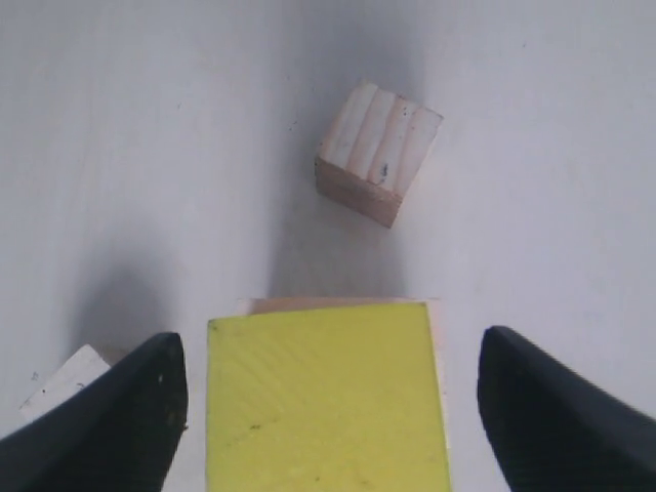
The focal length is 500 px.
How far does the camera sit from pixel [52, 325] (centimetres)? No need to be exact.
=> Its depth is about 28 centimetres.
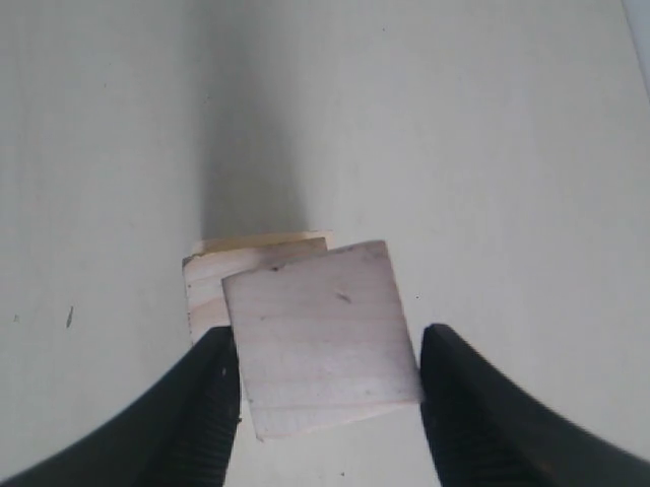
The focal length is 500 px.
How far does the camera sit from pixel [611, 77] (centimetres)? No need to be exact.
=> Its depth is about 45 centimetres.
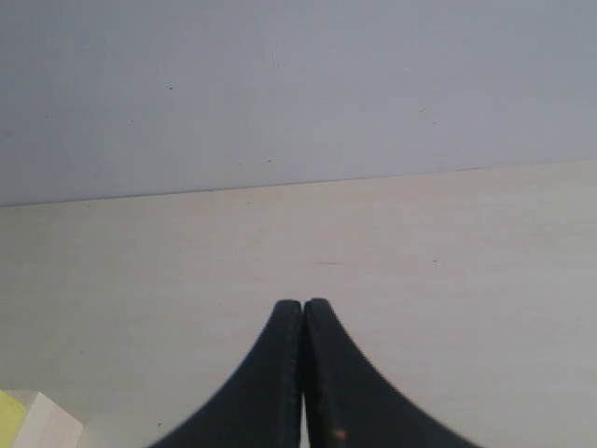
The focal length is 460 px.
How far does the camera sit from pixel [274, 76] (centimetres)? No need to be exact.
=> Its depth is about 52 centimetres.
